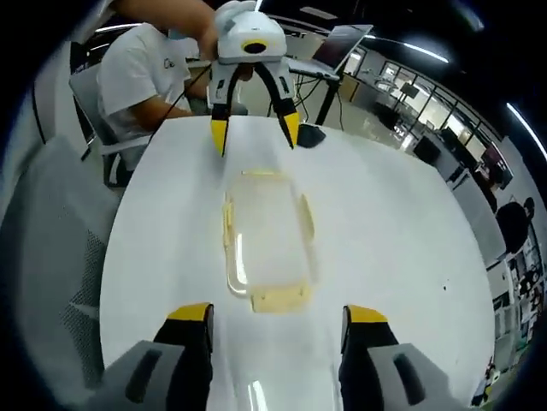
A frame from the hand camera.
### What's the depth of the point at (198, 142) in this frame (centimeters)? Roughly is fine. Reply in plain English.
I'd say 31 cm.

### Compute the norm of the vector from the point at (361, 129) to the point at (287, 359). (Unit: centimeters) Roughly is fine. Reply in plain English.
It comes to 326 cm.

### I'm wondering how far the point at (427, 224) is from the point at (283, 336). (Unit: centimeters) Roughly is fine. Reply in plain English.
It's about 43 cm.

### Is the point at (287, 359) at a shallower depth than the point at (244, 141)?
yes

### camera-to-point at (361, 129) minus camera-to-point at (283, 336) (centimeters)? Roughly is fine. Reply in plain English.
The point at (361, 129) is 238 cm farther back.

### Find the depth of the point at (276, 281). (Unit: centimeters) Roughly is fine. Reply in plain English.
20 cm from the camera.

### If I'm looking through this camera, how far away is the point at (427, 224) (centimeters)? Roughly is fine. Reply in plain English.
About 34 cm from the camera.

